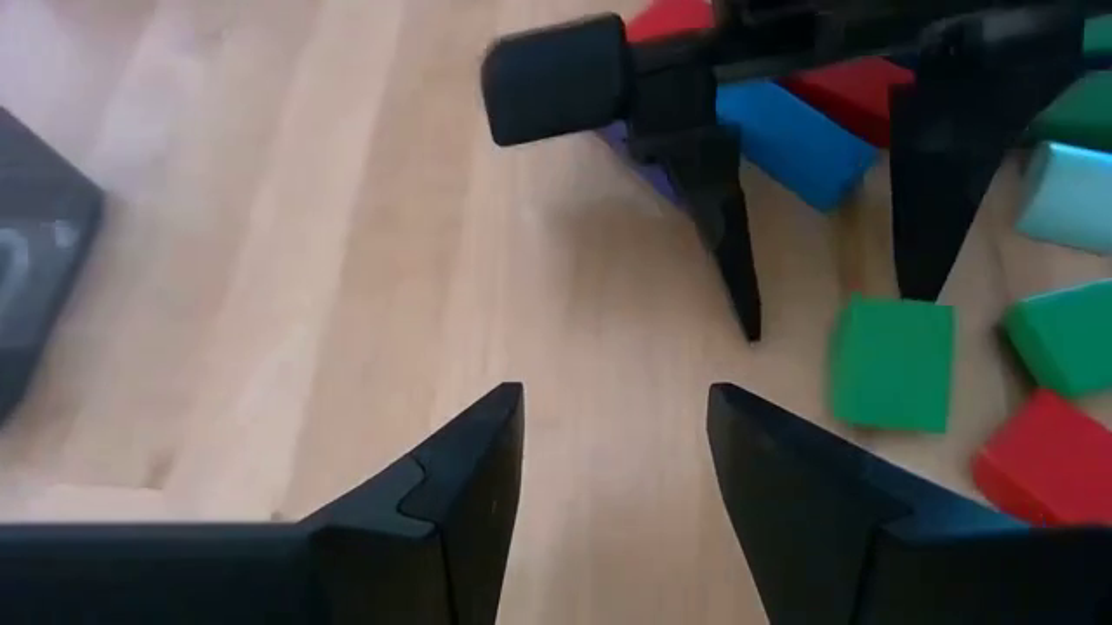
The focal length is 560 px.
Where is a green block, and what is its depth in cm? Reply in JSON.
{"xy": [893, 335], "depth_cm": 16.9}
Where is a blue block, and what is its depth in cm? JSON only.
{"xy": [817, 158], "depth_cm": 20.1}
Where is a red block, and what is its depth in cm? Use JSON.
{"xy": [1045, 460], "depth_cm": 15.1}
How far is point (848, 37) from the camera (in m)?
0.153
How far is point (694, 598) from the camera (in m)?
0.166
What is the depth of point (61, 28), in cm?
29.6
